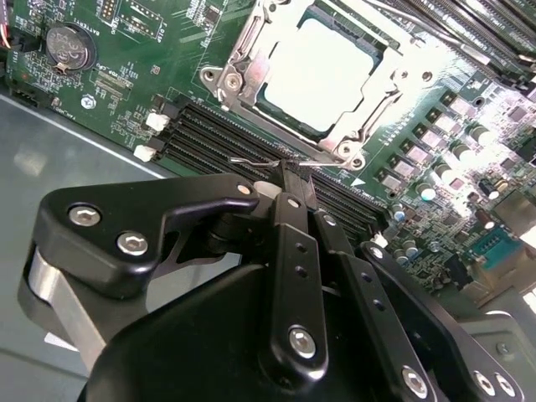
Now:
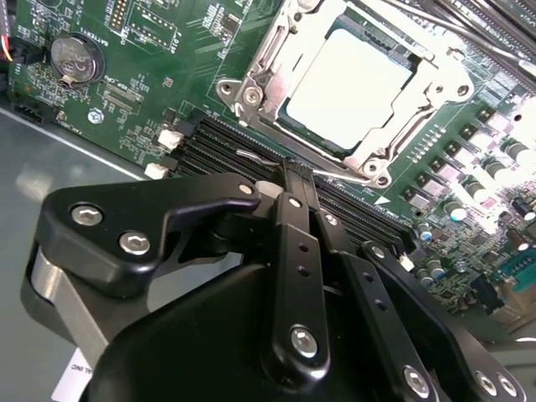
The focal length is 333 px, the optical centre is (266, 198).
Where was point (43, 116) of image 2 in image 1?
[38, 101]
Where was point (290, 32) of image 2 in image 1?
[265, 21]
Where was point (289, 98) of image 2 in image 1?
[266, 83]
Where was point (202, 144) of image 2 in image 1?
[187, 128]
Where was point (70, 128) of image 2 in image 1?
[65, 113]
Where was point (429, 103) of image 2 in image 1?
[396, 88]
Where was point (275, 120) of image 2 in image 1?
[254, 104]
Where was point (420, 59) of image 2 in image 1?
[386, 46]
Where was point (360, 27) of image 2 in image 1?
[330, 17]
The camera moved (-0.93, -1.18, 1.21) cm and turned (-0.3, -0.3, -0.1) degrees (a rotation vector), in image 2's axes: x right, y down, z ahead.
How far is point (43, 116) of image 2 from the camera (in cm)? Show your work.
Match in image 1: (38, 101)
Lens distortion: small
Without the rotation = (38, 101) rotated by (0.3, 0.3, 0.1) degrees = (40, 99)
Shift in y = 99 - 116 = -17 px
Pixels from centre = 99 - 198 = -99 px
Depth = (focal length × move down - pixels from centre × move ahead) / shift = (333 × (-1.18) - (-99) × 1.21) / (-17) = (-392.94 - (-119.79)) / (-17) = -273.15 / (-17) = 16.1 cm
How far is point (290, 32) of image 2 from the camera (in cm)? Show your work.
Match in image 1: (265, 21)
Lens distortion: small
Without the rotation = (265, 21) rotated by (0.3, 0.3, 0.1) degrees = (267, 19)
Shift in x = 267 - 290 = -23 px
Pixels from centre = 267 - 266 = 1 px
Depth = (focal length × move right - pixels from centre × move ahead) / shift = (333 × (-0.93) - 1 × 1.21) / (-23) = (-309.69 - 1.21) / (-23) = -310.9 / (-23) = 13.5 cm
